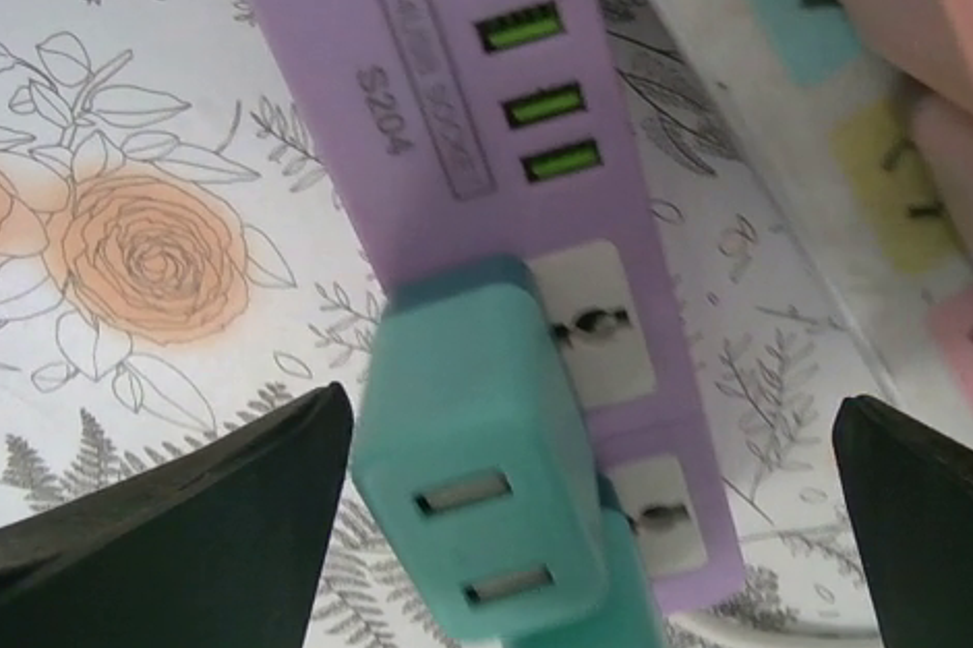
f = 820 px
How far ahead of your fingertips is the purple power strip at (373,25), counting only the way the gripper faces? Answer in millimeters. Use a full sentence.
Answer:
The purple power strip at (373,25) lies ahead of the gripper tips, along the gripper axis, by 26 millimeters.
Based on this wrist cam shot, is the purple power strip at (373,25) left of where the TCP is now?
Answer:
Yes
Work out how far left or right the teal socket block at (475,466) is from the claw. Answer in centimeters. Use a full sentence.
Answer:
The lateral shift required before the jaws line up with the teal socket block at (475,466) is 1.4 centimeters left.
